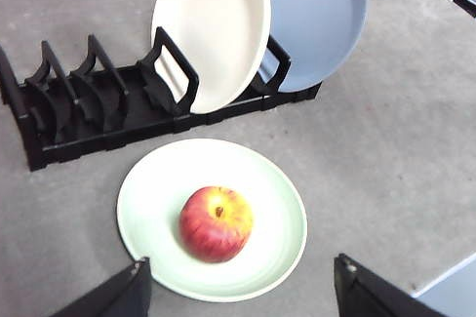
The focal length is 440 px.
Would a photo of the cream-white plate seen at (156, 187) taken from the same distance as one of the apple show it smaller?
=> no
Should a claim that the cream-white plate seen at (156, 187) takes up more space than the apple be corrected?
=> no
